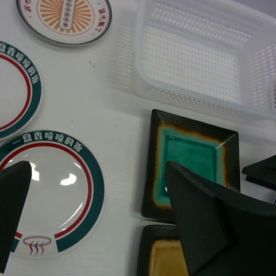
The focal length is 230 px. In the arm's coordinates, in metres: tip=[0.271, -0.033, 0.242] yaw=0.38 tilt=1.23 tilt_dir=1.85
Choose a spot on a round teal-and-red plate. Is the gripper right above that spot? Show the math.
Round teal-and-red plate: pixel (43, 195)
Going straight down, the gripper lands at: (65, 197)
Gap right in the image ≈ -0.035 m
Gap up in the image ≈ 0.002 m
Image right, in the arm's axes = (cos(yaw), sin(yaw)) = (cos(0.38), sin(0.38)) = (0.929, 0.371)
Image up, in the arm's axes = (-sin(yaw), cos(yaw)) = (-0.371, 0.929)
Move = gap right × image right + gap up × image up = -0.035 × (0.929, 0.371) + 0.002 × (-0.371, 0.929) = (-0.033, -0.011) m
Target = tip + move = (0.271, -0.033) + (-0.033, -0.011) = (0.238, -0.044) m
Distance to move = √((-0.033)² + (-0.011)²) = 0.035 m
Lined up (within 0.02 m)? 0.035 ≥ 0.02, so no
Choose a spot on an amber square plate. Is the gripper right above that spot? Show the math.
Amber square plate: pixel (168, 260)
Going straight down, the gripper lands at: (65, 197)
Gap right in the image ≈ 0.177 m
Gap up in the image ≈ -0.101 m
Image right, in the arm's axes = (cos(yaw), sin(yaw)) = (cos(0.38), sin(0.38)) = (0.929, 0.371)
Image up, in the arm's axes = (-sin(yaw), cos(yaw)) = (-0.371, 0.929)
Move = gap right × image right + gap up × image up = 0.177 × (0.929, 0.371) + (-0.101) × (-0.371, 0.929) = (0.202, -0.028) m
Target = tip + move = (0.271, -0.033) + (0.202, -0.028) = (0.473, -0.061) m
Distance to move = √(0.202² + (-0.028)²) = 0.204 m
Lined up (within 0.02 m)? 0.204 ≥ 0.02, so no
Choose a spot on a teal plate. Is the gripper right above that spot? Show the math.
Teal plate: pixel (191, 155)
Going straight down, the gripper lands at: (65, 197)
Gap right in the image ≈ 0.244 m
Gap up in the image ≈ 0.086 m
Image right, in the arm's axes = (cos(yaw), sin(yaw)) = (cos(0.38), sin(0.38)) = (0.929, 0.371)
Image up, in the arm's axes = (-sin(yaw), cos(yaw)) = (-0.371, 0.929)
Move = gap right × image right + gap up × image up = 0.244 × (0.929, 0.371) + 0.086 × (-0.371, 0.929) = (0.195, 0.170) m
Target = tip + move = (0.271, -0.033) + (0.195, 0.170) = (0.466, 0.137) m
Distance to move = √(0.195² + 0.170²) = 0.259 m
Lined up (within 0.02 m)? 0.259 ≥ 0.02, so no
